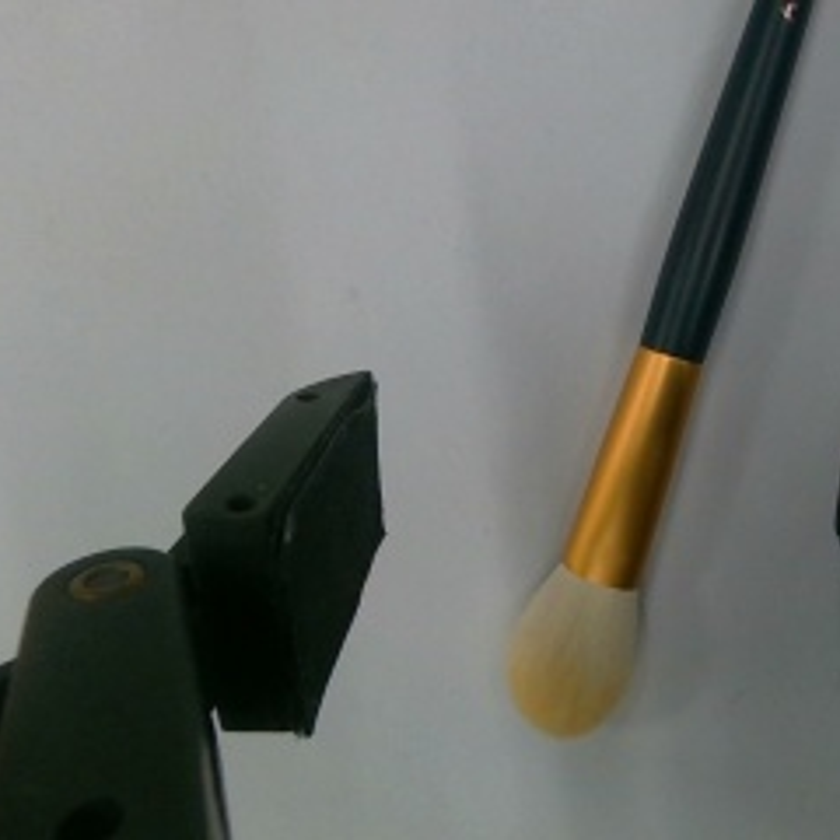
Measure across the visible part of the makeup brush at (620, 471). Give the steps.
Physical span: about 13.5 cm
Edge pixels: (550, 733), (735, 51)
Span in pixels = sqrt((735 - 550)^2 + (733 - 51)^2) = 707 px
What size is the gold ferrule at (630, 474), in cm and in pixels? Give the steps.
Physical span: about 4.6 cm
Edge pixels: (596, 583), (668, 356)
Span in pixels = sqrt((668 - 596)^2 + (583 - 356)^2) = 238 px
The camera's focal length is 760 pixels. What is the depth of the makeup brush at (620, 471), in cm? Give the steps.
Distance from the camera = focal length * physical span / span in pixels = 760 * 13.5 / 707 = 14.5 cm
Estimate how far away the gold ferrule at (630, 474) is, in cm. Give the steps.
Distance from the camera = focal length * physical span / span in pixels = 760 * 4.6 / 238 = 14.7 cm
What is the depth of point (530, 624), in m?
0.157
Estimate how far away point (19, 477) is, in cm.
17.5
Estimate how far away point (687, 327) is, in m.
0.140
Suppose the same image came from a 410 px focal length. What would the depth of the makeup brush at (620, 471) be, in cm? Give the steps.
Distance from the camera = focal length * physical span / span in pixels = 410 * 13.5 / 707 = 7.8 cm
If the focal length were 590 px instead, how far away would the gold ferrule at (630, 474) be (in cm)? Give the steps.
Distance from the camera = focal length * physical span / span in pixels = 590 * 4.6 / 238 = 11.4 cm
